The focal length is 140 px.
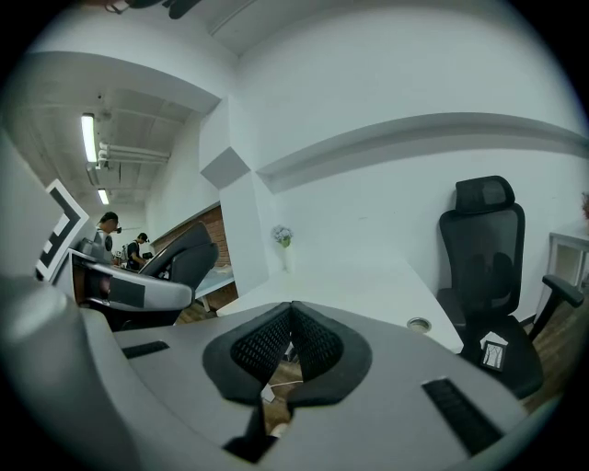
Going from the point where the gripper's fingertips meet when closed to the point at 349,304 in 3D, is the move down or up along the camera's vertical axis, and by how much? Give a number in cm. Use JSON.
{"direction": "down", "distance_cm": 20.0}

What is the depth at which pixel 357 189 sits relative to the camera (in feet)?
2.403

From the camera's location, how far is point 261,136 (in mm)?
806

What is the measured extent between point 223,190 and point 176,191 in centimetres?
142.7

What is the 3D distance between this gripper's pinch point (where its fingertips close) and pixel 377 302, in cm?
45.8

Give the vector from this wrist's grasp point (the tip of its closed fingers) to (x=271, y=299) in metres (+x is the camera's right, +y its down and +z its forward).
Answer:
(-0.097, 0.241, 0.465)

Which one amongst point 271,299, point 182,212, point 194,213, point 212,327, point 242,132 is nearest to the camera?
point 212,327

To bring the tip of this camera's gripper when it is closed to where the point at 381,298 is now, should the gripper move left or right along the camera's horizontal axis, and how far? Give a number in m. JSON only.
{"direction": "right", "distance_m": 0.317}

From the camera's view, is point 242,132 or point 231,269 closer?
point 242,132

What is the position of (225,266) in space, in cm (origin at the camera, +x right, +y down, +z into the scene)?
(-71.8, 35.2, 134.7)

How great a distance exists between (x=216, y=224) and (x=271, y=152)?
103.2 cm

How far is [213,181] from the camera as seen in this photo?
97.2 centimetres

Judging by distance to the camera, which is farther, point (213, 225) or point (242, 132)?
point (213, 225)

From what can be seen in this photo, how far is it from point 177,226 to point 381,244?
2.585 metres

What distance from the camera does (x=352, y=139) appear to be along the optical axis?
64.4 cm

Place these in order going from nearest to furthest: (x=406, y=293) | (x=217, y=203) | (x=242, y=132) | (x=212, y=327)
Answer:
(x=212, y=327), (x=406, y=293), (x=242, y=132), (x=217, y=203)

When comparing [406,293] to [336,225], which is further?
[336,225]

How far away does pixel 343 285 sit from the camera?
23.16 inches

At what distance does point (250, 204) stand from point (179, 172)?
1.721 metres

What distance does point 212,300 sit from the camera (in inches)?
66.65

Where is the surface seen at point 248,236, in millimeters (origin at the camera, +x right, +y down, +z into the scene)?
(-316, 28, 915)

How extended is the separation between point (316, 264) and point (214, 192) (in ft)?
3.608

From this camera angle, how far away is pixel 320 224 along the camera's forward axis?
0.860 meters

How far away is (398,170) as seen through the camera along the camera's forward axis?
2.009 ft

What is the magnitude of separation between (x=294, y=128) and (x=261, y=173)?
37.3cm

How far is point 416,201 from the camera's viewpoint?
0.586 metres

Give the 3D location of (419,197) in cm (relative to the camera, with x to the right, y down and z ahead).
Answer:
(65.7, -18.7, 57.6)
